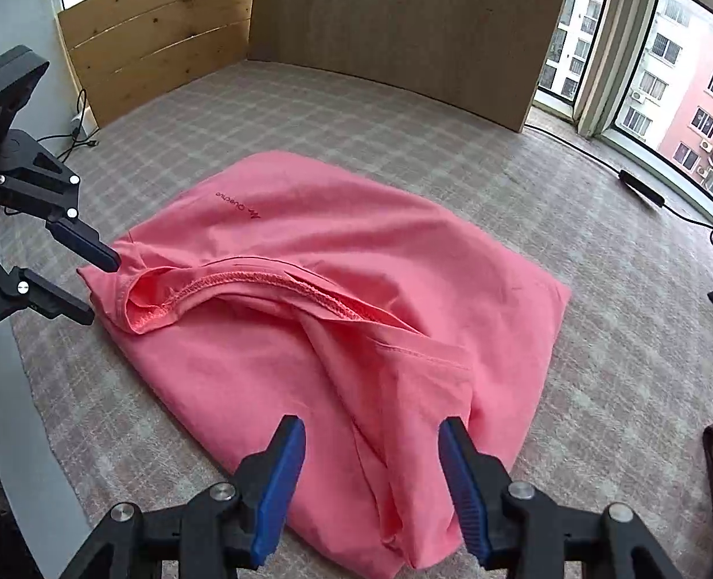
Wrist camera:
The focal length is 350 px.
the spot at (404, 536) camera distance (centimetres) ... 12.0
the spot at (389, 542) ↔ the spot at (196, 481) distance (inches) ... 4.3
